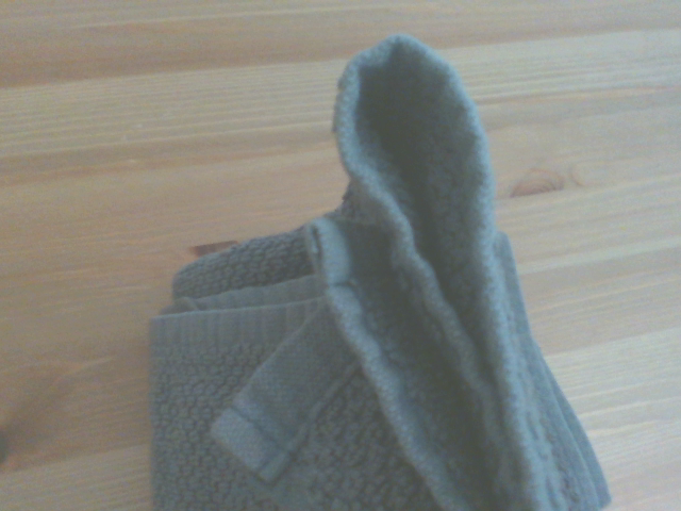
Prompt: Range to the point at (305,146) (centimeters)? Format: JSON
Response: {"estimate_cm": 36.4}

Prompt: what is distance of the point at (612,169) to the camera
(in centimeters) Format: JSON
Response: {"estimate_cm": 39.6}

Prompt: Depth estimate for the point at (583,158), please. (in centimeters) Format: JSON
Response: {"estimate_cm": 39.6}

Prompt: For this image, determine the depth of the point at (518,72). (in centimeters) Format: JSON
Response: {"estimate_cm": 40.9}

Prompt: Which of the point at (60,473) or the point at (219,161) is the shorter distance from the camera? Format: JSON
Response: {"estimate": "point at (60,473)"}

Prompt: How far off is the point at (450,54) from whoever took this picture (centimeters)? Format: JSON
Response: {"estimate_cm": 40.3}

